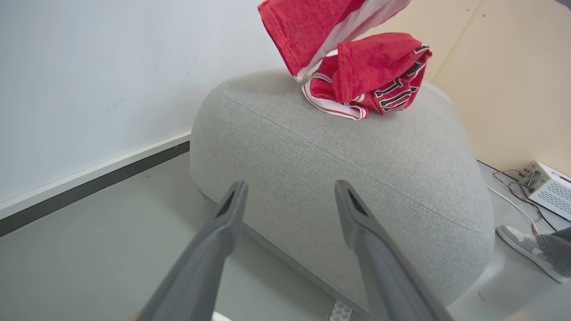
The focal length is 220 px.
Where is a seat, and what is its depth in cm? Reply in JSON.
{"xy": [339, 169], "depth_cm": 31.7}
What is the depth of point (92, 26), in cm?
35.8
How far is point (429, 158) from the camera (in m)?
0.339
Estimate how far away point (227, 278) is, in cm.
45.5
